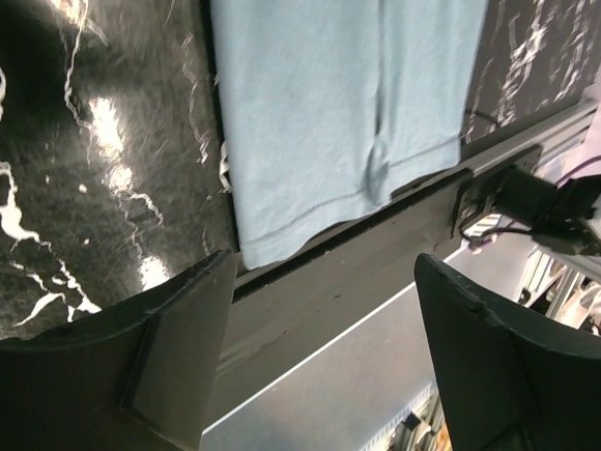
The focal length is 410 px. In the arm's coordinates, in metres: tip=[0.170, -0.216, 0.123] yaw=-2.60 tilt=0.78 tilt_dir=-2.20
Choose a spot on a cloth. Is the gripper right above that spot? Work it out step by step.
Cloth: at (345, 51)
Spot straight below the gripper: (185, 152)
Gap right in the picture ≈ 0.115 m
Gap up in the picture ≈ 0.037 m
Picture right, in the arm's axes = (cos(yaw), sin(yaw)) = (cos(-2.60), sin(-2.60)) = (-0.857, -0.516)
Picture up, in the arm's axes = (-sin(yaw), cos(yaw)) = (0.516, -0.857)
Move = gap right × picture right + gap up × picture up = 0.115 × (-0.857, -0.516) + 0.037 × (0.516, -0.857) = (-0.079, -0.091) m
Goal = tip + move = (0.170, -0.216) + (-0.079, -0.091) = (0.091, -0.307) m
Length of the move = √((-0.079)² + (-0.091)²) = 0.121 m
Lined up (within 0.02 m)? 0.121 ≥ 0.02, so no
